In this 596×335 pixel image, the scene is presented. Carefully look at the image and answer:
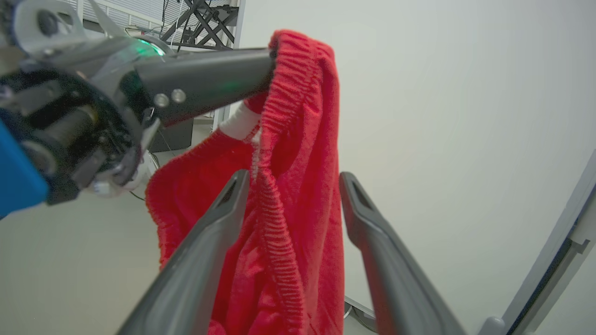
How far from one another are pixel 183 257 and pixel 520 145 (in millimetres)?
663

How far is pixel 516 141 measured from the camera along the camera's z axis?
473mm

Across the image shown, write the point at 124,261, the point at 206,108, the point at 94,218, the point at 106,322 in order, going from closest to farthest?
the point at 206,108 → the point at 106,322 → the point at 124,261 → the point at 94,218

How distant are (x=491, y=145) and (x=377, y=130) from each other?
253 millimetres

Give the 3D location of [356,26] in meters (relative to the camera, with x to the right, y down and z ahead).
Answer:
(0.162, -0.369, 0.590)

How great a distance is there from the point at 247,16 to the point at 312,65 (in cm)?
82.2

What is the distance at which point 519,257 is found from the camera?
500 millimetres

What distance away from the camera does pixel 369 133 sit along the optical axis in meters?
0.618

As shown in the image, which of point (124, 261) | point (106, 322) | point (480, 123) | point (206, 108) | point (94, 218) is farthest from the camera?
point (94, 218)

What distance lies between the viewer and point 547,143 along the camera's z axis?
0.446 m

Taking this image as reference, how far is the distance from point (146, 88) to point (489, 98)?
0.640 meters

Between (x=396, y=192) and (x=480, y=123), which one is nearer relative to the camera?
(x=480, y=123)

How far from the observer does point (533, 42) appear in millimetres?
430

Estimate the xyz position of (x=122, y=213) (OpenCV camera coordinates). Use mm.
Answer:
(-782, 214, 1010)

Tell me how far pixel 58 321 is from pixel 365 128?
943 mm

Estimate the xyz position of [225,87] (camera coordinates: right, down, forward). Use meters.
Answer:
(-0.024, -0.028, 0.079)

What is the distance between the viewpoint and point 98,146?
0.245 ft

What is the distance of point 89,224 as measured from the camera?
894 millimetres

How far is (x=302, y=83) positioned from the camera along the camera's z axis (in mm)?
84

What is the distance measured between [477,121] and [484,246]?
30.1 cm

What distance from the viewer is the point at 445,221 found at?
0.564 meters

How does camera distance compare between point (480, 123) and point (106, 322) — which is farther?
point (106, 322)

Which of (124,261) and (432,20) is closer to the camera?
(432,20)
